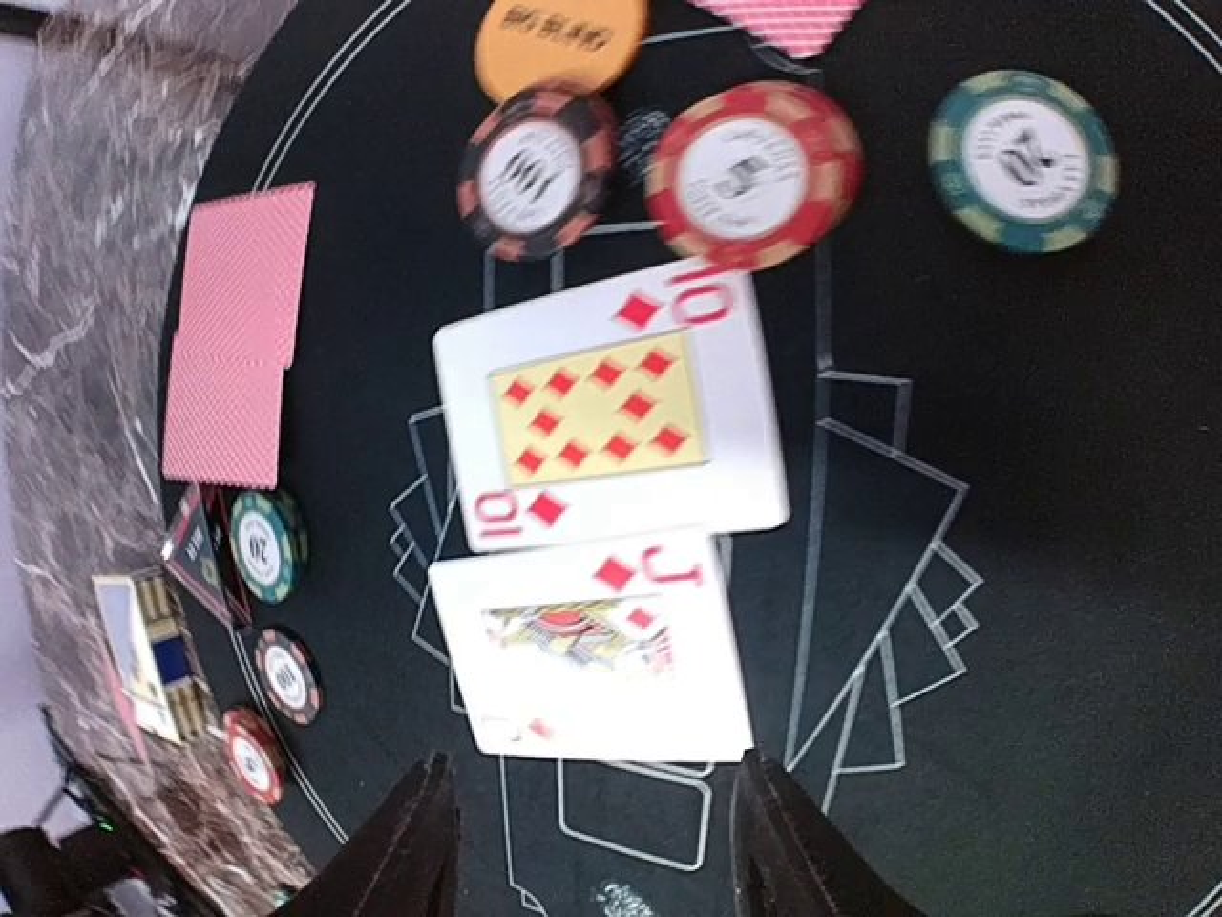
If the card deck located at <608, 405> and the red-backed card located at <243, 266> swapped places, on which side of the card deck would the red-backed card located at <243, 266> then be in the image, left or right?
right

If a robot that mixes up left and right were told to grab the one on the left in this view, which of the red-backed card located at <243, 266> or the card deck would it grab?
the card deck

In standard image coordinates, where y grows downward, which of the red-backed card located at <243, 266> or the card deck has the larger y value?
the card deck

